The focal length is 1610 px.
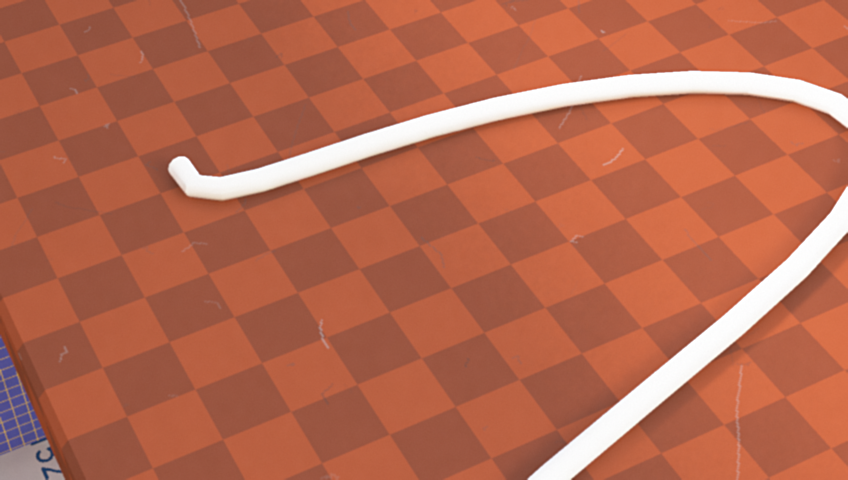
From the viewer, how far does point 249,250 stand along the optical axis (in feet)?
1.344

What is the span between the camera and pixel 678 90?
0.446 m

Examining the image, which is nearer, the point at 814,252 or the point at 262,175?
the point at 814,252

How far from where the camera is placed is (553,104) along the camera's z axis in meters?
0.443

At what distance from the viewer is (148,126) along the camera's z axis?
44.6 cm

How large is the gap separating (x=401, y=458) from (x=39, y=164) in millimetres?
142

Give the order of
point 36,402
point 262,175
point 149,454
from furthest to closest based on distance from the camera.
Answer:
1. point 262,175
2. point 36,402
3. point 149,454

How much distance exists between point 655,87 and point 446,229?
7.7cm

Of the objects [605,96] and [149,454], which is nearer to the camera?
[149,454]

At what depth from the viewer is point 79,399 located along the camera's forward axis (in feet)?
1.234

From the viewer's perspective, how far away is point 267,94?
17.89 inches

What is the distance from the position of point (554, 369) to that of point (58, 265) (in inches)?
5.07

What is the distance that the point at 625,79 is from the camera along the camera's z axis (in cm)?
44.5

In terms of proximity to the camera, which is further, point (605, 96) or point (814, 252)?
point (605, 96)

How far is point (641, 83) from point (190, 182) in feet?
0.415

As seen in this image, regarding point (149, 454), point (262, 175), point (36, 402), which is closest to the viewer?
point (149, 454)

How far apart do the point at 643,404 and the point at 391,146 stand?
0.110 metres

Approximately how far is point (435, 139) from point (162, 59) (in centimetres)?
8.8

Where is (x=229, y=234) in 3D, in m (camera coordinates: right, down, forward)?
(-0.050, -0.001, 0.414)

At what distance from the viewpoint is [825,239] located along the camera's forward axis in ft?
1.308

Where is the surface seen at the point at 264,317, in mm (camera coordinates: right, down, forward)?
(-39, 19, 393)

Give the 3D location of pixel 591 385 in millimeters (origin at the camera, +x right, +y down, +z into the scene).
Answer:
(39, 34, 375)

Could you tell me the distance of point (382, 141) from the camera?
431 millimetres
